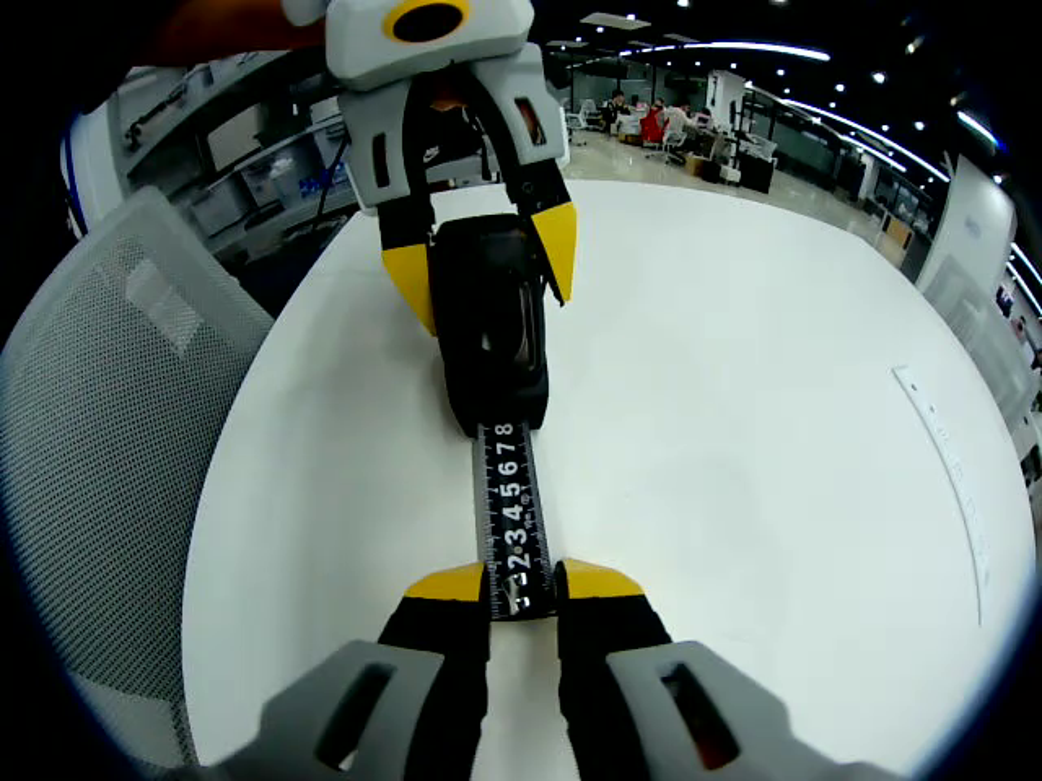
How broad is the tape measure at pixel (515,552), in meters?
0.023 meters
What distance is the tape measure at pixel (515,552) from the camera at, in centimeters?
11.6 centimeters
